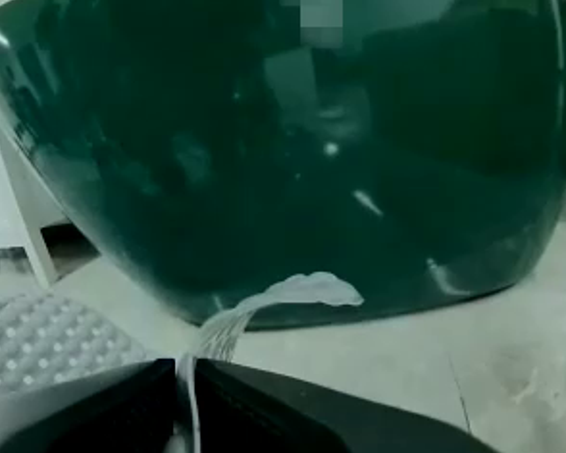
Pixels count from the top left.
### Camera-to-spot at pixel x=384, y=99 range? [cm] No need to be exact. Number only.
30

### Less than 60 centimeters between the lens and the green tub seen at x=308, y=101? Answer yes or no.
yes

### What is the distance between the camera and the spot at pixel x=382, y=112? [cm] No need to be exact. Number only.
31

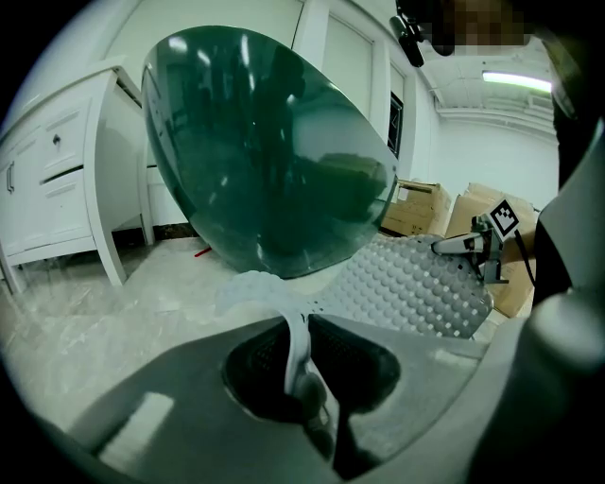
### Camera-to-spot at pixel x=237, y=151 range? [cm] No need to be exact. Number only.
22

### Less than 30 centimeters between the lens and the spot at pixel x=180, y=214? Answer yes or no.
no

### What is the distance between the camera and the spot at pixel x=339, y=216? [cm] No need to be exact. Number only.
45

